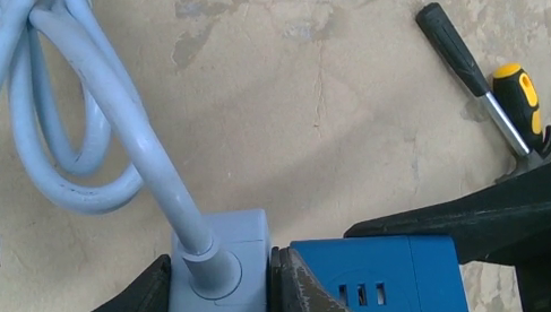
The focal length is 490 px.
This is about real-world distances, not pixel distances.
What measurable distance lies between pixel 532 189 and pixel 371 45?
0.667ft

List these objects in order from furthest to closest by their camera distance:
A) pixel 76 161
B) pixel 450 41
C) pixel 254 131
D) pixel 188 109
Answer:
pixel 450 41
pixel 254 131
pixel 188 109
pixel 76 161

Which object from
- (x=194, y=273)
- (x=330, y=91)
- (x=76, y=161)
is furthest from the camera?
(x=330, y=91)

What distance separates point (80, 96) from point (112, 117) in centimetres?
15.8

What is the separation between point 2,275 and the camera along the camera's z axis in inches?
8.69

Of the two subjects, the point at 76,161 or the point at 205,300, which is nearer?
the point at 205,300

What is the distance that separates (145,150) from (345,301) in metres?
0.094

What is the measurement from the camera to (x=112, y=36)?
0.253 m

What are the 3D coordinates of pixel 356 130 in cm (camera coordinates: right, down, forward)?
(5.5, -1.7, 33.7)

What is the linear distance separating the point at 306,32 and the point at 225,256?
227 mm

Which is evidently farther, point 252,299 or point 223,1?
point 223,1

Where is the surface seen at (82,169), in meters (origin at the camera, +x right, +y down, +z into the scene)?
(-0.066, 0.004, 0.163)

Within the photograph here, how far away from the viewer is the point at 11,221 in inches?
8.81

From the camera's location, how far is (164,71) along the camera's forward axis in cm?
26.7

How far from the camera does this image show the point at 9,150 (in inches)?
8.87

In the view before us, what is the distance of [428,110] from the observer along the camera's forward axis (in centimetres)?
37.3

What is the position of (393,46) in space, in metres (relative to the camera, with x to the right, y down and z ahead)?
(0.084, -0.078, 0.357)

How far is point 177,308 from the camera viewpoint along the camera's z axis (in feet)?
0.394

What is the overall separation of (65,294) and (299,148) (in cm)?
16.0

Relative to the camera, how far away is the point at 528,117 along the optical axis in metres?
0.394

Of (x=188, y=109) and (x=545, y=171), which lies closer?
(x=545, y=171)

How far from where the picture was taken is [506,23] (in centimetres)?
42.8

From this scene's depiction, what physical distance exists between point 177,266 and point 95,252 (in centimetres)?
13.8
